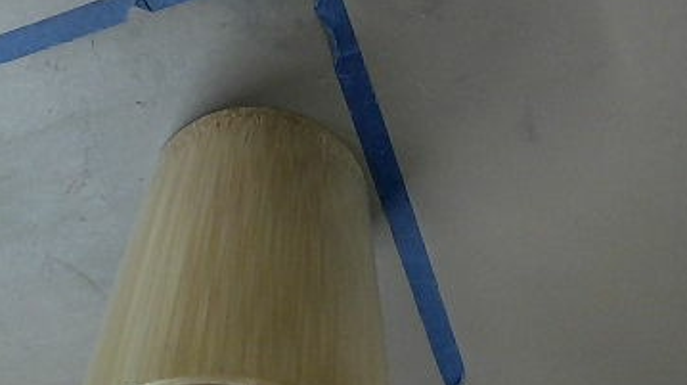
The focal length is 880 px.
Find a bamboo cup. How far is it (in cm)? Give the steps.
Location: (245, 280)
Opposite edges: (101, 334), (383, 364)
Size in pixels = √((383 − 101)² + (364 − 334)²) = 284 px
Actual size ≈ 7.5 cm
Distance = focal length × actual size / size in pixels = 880 × 7.5 / 284 = 23.2 cm
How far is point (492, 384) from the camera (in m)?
0.363
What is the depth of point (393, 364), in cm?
36.3
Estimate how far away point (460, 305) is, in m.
0.344
